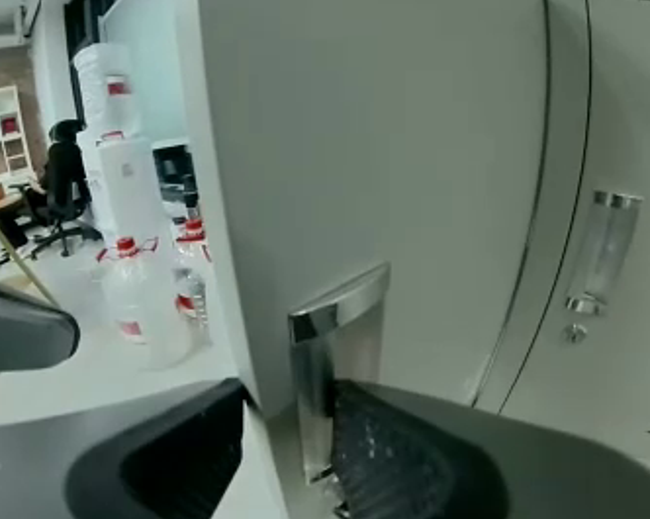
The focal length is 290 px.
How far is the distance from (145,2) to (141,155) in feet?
3.85

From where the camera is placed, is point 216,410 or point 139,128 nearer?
point 216,410

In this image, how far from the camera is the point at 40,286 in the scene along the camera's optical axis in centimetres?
112.8

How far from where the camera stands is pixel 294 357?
0.10 m

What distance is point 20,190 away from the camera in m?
1.74

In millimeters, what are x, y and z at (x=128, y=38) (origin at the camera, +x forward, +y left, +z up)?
(1479, 1371, 1575)

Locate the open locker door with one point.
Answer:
(339, 59)

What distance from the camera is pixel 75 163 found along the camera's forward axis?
69.90 inches

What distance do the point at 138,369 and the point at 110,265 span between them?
0.44m

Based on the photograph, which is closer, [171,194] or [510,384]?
[510,384]

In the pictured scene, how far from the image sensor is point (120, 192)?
1140 millimetres

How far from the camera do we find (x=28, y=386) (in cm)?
84.3

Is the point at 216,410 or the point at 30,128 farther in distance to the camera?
the point at 30,128

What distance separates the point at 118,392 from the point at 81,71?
1.42 metres

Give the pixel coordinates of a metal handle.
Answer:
[324, 337]

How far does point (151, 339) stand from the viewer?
0.97 m

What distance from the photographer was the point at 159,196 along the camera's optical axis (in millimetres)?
1316

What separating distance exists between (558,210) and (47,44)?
397.1 centimetres

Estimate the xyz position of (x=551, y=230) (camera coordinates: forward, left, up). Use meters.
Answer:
(0.219, -0.189, 0.021)
